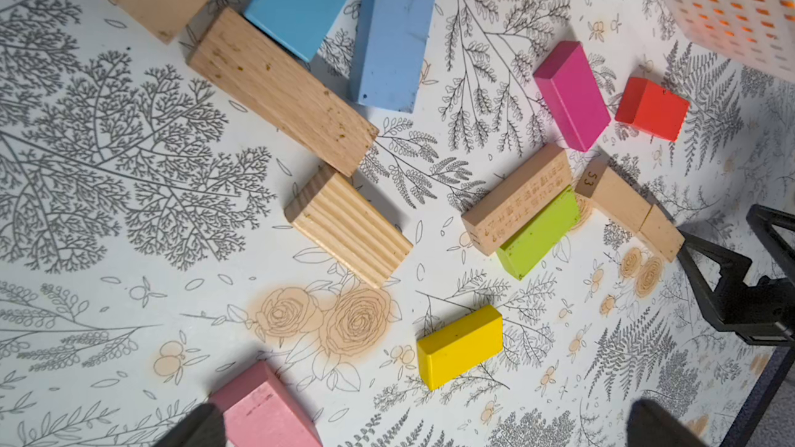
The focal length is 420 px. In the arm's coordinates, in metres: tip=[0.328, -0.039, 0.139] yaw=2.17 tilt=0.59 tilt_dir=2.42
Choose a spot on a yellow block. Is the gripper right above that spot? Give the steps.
Yellow block: at (470, 342)
Going straight down, the gripper lands at: (278, 226)
Error right in the picture ≈ 0.102 m
Error up in the picture ≈ -0.094 m
Picture right, in the arm's axes = (cos(yaw), sin(yaw)) = (cos(2.17), sin(2.17)) = (-0.564, 0.826)
Picture up, in the arm's axes = (-sin(yaw), cos(yaw)) = (-0.826, -0.564)
Move = error right × picture right + error up × picture up = 0.102 × (-0.564, 0.826) + (-0.094) × (-0.826, -0.564) = (0.020, 0.137) m
Goal = tip + move = (0.328, -0.039) + (0.020, 0.137) = (0.348, 0.098) m
Length of the move = √(0.020² + 0.137²) = 0.138 m
Lined up (within 0.02 m)? 0.138 ≥ 0.02, so no
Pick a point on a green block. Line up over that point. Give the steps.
Green block: at (544, 231)
Going straight down, the gripper lands at: (278, 226)
Error right in the picture ≈ 0.156 m
Error up in the picture ≈ -0.034 m
Picture right, in the arm's axes = (cos(yaw), sin(yaw)) = (cos(2.17), sin(2.17)) = (-0.564, 0.826)
Picture up, in the arm's axes = (-sin(yaw), cos(yaw)) = (-0.826, -0.564)
Move = error right × picture right + error up × picture up = 0.156 × (-0.564, 0.826) + (-0.034) × (-0.826, -0.564) = (-0.060, 0.148) m
Goal = tip + move = (0.328, -0.039) + (-0.060, 0.148) = (0.268, 0.109) m
Length of the move = √((-0.060)² + 0.148²) = 0.160 m
Lined up before the move (within 0.02 m)? 0.160 ≥ 0.02, so no
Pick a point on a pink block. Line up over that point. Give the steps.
Pink block: at (268, 424)
Going straight down, the gripper lands at: (278, 226)
Error right in the picture ≈ -0.018 m
Error up in the picture ≈ -0.089 m
Picture right, in the arm's axes = (cos(yaw), sin(yaw)) = (cos(2.17), sin(2.17)) = (-0.564, 0.826)
Picture up, in the arm's axes = (-sin(yaw), cos(yaw)) = (-0.826, -0.564)
Move = error right × picture right + error up × picture up = -0.018 × (-0.564, 0.826) + (-0.089) × (-0.826, -0.564) = (0.084, 0.035) m
Goal = tip + move = (0.328, -0.039) + (0.084, 0.035) = (0.412, -0.004) m
Length of the move = √(0.084² + 0.035²) = 0.091 m
Lined up before the move (within 0.02 m)? 0.091 ≥ 0.02, so no
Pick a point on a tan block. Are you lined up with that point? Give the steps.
Tan block: at (539, 179)
Going straight down, the gripper lands at: (278, 226)
Error right in the picture ≈ 0.148 m
Error up in the picture ≈ -0.001 m
Picture right, in the arm's axes = (cos(yaw), sin(yaw)) = (cos(2.17), sin(2.17)) = (-0.564, 0.826)
Picture up, in the arm's axes = (-sin(yaw), cos(yaw)) = (-0.826, -0.564)
Move = error right × picture right + error up × picture up = 0.148 × (-0.564, 0.826) + (-0.001) × (-0.826, -0.564) = (-0.083, 0.123) m
Goal = tip + move = (0.328, -0.039) + (-0.083, 0.123) = (0.245, 0.084) m
Length of the move = √((-0.083)² + 0.123²) = 0.148 m
Lined up (within 0.02 m)? 0.148 ≥ 0.02, so no
